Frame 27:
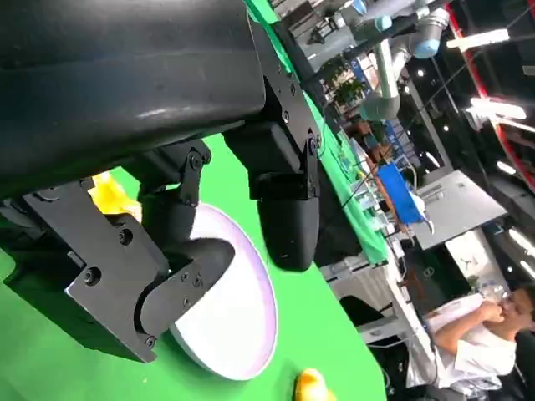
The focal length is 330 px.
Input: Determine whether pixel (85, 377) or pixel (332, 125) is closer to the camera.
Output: Out of pixel (85, 377) and pixel (332, 125), closest to the camera is pixel (85, 377).
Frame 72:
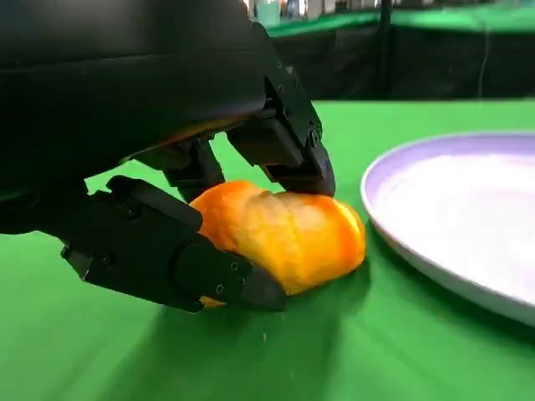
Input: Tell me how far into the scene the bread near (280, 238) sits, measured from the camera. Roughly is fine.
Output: From the viewpoint of this photo, the bread near (280, 238) is 14 cm away.
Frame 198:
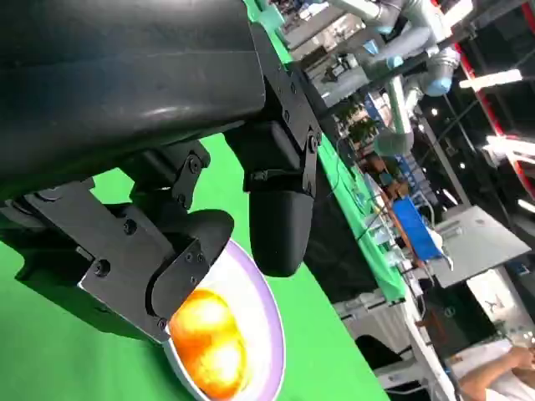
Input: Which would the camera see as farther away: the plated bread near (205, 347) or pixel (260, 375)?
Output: Comparing the plated bread near (205, 347) with pixel (260, 375), the object at greater depth is pixel (260, 375).
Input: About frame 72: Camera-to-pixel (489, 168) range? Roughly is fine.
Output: Pixel (489, 168) has a depth from the camera of 25 cm.
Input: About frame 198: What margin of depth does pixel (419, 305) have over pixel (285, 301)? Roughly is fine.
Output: Depth-wise, pixel (419, 305) exceeds pixel (285, 301) by 87 cm.
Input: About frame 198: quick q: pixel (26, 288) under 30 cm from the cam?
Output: yep
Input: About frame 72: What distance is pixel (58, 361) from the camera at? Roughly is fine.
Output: The camera sees pixel (58, 361) at a depth of 14 cm.
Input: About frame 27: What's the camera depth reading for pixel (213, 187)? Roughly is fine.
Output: The photo places pixel (213, 187) at a depth of 50 cm.
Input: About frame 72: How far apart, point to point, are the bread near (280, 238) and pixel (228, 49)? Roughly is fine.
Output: The Euclidean distance from the bread near (280, 238) to pixel (228, 49) measures 8 cm.
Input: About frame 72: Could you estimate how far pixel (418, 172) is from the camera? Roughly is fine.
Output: The depth at pixel (418, 172) is 25 cm.
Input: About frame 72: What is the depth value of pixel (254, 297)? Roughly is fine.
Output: Seen from the camera, pixel (254, 297) lies at a depth of 13 cm.
